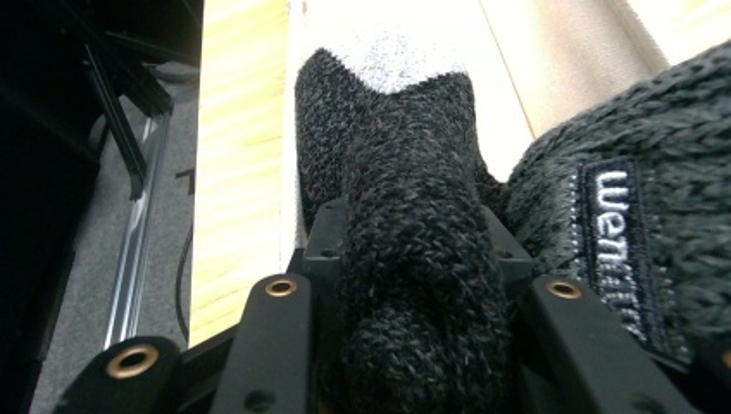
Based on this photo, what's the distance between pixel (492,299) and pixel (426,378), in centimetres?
1.8 cm
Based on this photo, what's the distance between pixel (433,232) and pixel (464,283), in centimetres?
1.0 cm
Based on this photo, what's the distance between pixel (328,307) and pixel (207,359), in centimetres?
2.4 cm
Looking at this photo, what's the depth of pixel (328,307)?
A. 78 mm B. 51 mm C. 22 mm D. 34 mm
A.
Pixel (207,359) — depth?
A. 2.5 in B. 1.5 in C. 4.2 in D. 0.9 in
A.
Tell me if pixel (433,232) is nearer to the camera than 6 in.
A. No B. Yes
B.
